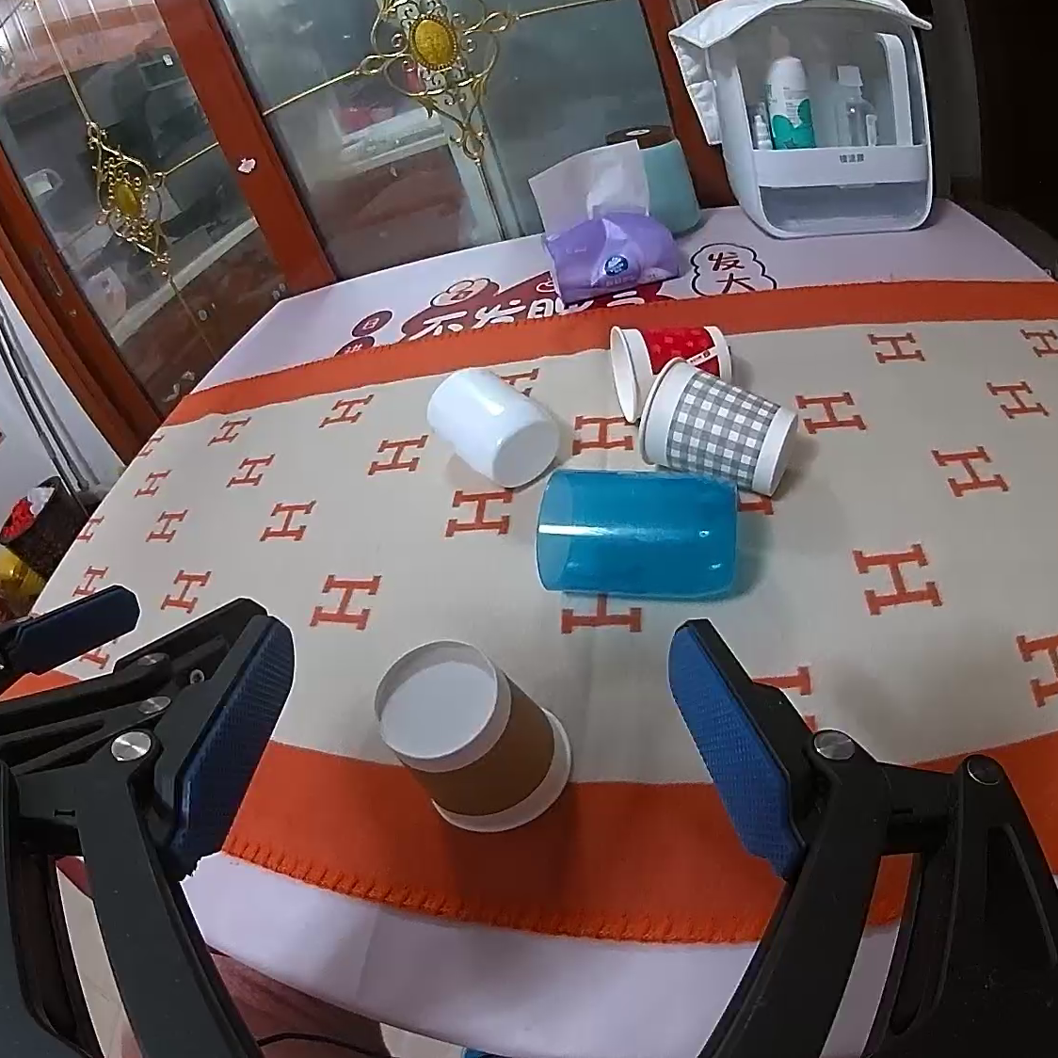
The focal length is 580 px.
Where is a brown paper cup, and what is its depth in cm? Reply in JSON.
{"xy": [489, 758], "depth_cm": 20.7}
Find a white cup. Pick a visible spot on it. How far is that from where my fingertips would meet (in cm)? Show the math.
Where the fingertips would meet: at (485, 641), depth ≈ 12.9 cm
White cup: at (494, 426), depth ≈ 39.6 cm
Ahead = object depth - fingertip depth = 39.6 - 12.9 = 26.7 cm
Right of the fingertips ≈ 0.8 cm
Down from the fingertips ≈ -7.5 cm
Straight-line distance = √(ahead² + right² + down²) = √(26.7² + 0.8² + (-7.5)²) = 27.7 cm
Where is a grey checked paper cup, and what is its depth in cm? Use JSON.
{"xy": [698, 423], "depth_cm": 32.7}
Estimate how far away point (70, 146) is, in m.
1.041
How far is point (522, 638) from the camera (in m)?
0.326
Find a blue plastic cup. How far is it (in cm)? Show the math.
Position in the image: (615, 533)
Edge pixels: (538, 529), (736, 538)
Size in the image = √((736 - 538)² + (538 - 529)²) = 198 px
Physical size ≈ 10.4 cm
Distance = focal length × physical size / size in the image = 580 × 10.4 / 198 = 30.5 cm
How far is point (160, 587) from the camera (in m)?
0.470
